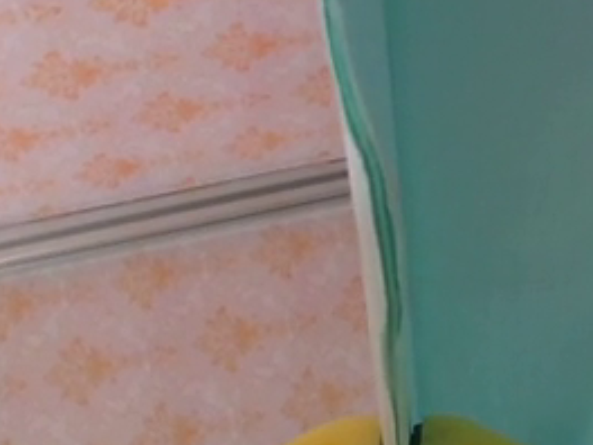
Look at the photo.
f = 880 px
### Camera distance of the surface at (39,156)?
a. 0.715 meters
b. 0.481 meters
a

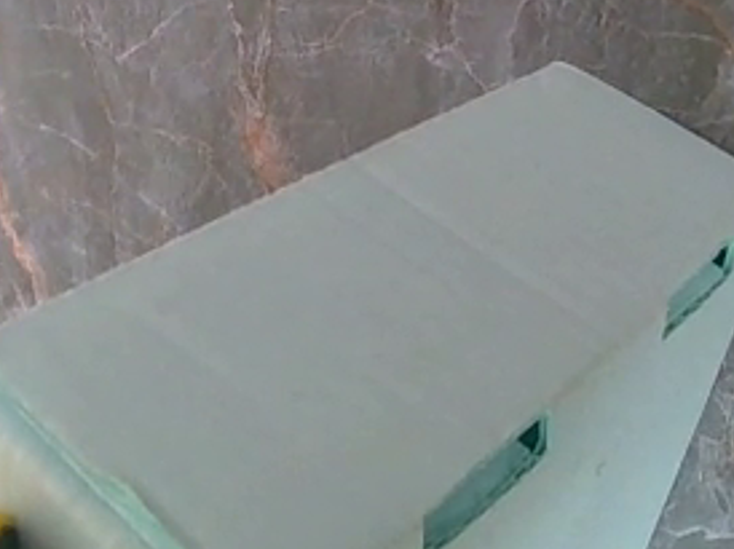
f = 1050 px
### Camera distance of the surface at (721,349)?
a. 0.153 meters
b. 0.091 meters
a

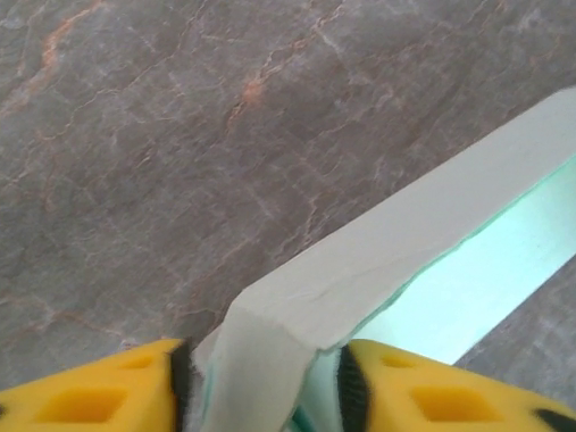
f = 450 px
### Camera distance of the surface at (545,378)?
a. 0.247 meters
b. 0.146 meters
a

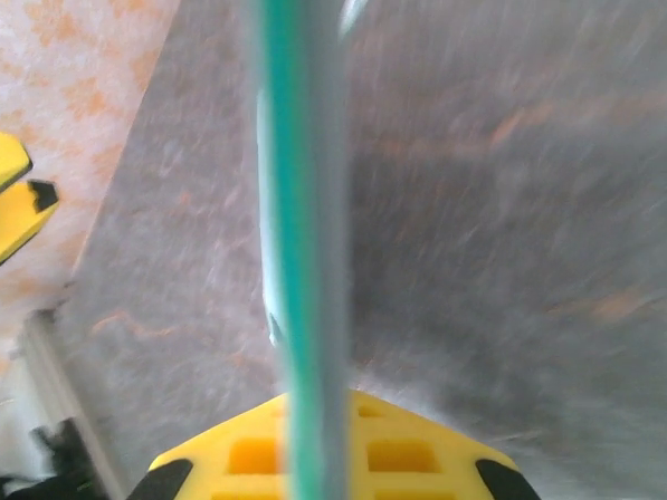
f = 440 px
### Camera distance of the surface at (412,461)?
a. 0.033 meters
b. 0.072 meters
b

